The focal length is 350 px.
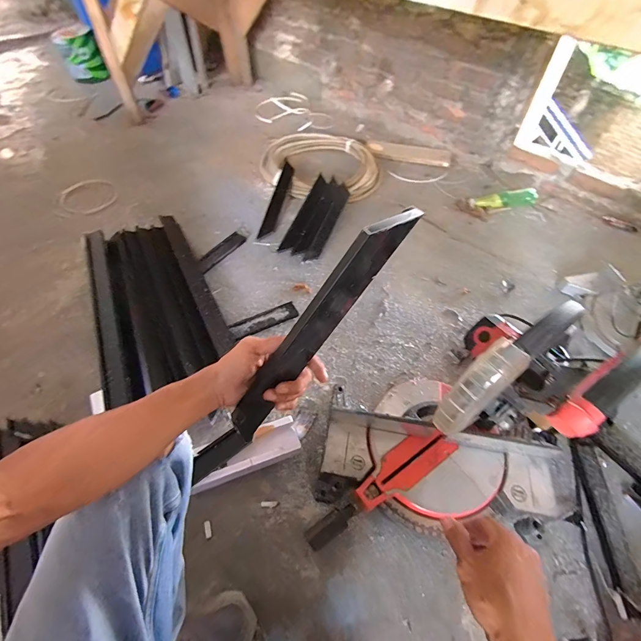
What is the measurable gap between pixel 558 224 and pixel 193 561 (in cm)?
142.4

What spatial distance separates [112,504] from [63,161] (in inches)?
57.89

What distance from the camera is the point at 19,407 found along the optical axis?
0.812m

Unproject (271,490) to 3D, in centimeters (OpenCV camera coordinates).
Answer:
(-9.9, 34.2, 70.4)

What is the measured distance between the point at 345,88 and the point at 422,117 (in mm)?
401

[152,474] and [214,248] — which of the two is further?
[214,248]

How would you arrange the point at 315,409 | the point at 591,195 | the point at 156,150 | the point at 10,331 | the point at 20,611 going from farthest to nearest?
the point at 156,150, the point at 591,195, the point at 10,331, the point at 315,409, the point at 20,611

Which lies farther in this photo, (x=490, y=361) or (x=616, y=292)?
(x=616, y=292)

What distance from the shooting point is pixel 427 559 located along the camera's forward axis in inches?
25.38

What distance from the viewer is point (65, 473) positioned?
353 mm

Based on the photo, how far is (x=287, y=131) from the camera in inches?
59.44

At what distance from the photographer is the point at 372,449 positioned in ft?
2.276

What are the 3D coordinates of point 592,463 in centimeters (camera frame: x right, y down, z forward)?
(57.9, 30.4, 74.6)

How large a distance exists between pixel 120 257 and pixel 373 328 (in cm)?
75.1

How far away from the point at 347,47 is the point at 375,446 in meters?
1.553

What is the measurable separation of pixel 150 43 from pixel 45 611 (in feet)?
5.955

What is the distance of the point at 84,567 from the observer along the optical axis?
1.277ft

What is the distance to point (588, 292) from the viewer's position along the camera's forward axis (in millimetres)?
976

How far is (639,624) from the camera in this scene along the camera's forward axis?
1.963 feet

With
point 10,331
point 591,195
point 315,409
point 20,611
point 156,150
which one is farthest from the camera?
point 156,150

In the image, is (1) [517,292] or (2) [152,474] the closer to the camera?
(2) [152,474]

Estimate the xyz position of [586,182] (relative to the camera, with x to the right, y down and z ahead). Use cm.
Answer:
(88.4, -45.9, 116.7)

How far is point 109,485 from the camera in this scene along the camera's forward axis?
0.378m
